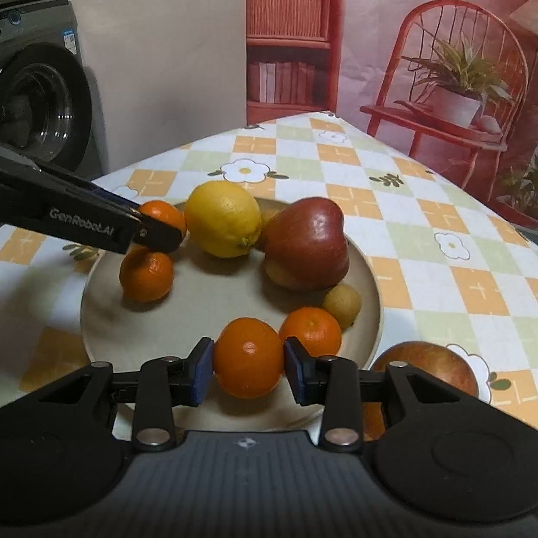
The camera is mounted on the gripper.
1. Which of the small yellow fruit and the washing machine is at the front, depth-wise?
small yellow fruit
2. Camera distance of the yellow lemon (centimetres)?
20.9
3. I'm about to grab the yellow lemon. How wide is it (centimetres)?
5.8
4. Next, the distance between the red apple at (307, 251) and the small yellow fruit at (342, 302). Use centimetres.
3.9
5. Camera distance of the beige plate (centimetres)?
21.1
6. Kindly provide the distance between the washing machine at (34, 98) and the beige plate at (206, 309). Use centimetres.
104.7
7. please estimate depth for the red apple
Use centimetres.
18.5
